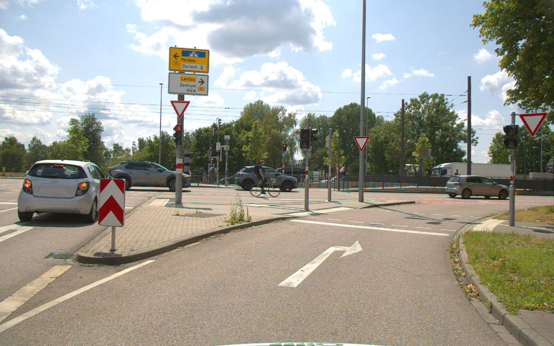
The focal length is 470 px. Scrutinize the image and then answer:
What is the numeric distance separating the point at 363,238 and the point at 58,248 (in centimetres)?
662

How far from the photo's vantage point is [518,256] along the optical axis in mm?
8588

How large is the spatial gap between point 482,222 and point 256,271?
11429 mm

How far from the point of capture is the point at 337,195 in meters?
28.5

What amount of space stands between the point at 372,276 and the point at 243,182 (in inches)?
921

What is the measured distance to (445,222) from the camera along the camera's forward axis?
51.5ft

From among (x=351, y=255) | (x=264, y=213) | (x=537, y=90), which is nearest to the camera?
(x=351, y=255)

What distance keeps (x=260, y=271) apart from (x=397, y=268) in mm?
2385

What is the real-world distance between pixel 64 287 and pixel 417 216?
14357 millimetres

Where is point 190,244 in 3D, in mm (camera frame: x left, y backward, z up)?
(1836, -9443, -1432)

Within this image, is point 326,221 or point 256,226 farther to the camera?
point 326,221

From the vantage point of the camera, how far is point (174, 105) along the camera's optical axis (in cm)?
1957

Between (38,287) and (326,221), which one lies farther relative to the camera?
(326,221)

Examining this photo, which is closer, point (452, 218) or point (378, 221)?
point (378, 221)

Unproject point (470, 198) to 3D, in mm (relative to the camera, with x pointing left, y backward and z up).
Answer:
(-12117, -29927, -1738)

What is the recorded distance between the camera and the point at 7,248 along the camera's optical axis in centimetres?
812

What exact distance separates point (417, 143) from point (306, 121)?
5523cm

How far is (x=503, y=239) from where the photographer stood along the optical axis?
34.8ft

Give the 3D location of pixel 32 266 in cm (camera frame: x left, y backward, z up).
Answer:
(374, -699, -138)

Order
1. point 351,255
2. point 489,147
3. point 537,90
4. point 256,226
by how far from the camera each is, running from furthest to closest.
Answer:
point 489,147
point 537,90
point 256,226
point 351,255

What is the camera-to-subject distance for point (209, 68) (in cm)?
1975

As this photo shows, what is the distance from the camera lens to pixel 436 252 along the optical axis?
9.65m

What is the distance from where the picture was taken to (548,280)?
21.3ft
